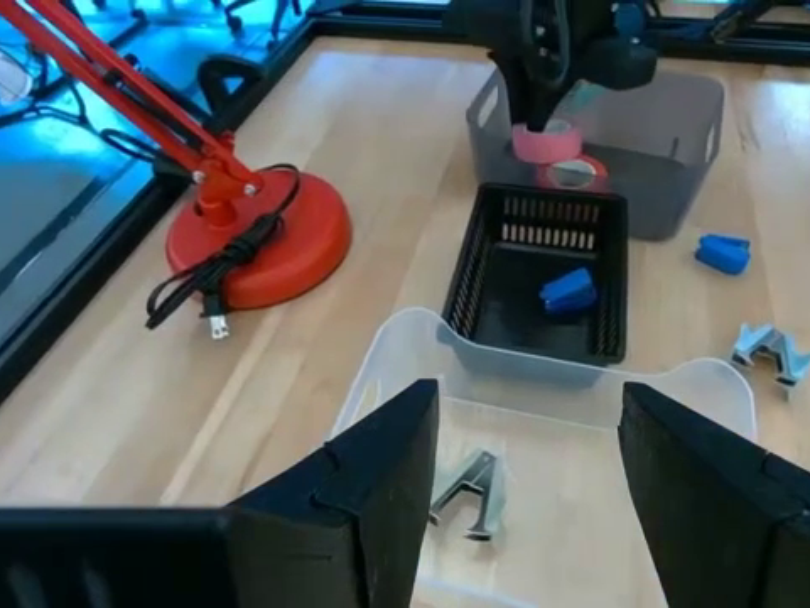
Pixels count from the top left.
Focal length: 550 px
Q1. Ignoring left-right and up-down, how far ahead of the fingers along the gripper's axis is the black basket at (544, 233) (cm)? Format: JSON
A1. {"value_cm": 34.1}

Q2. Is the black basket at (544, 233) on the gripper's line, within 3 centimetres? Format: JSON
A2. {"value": false}

